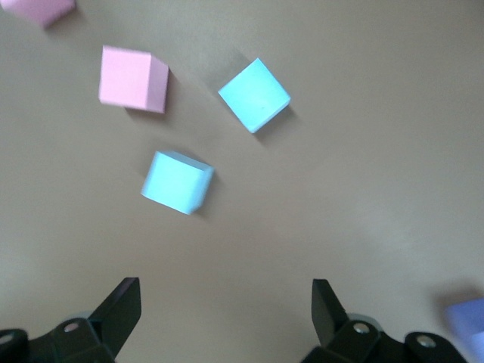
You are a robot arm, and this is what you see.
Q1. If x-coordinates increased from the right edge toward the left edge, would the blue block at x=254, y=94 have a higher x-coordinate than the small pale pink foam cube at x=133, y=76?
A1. no

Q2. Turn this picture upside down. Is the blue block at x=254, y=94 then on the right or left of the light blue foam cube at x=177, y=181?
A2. left

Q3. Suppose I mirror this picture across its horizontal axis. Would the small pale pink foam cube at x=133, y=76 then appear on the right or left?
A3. left

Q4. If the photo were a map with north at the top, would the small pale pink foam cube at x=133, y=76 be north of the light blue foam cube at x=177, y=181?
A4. yes

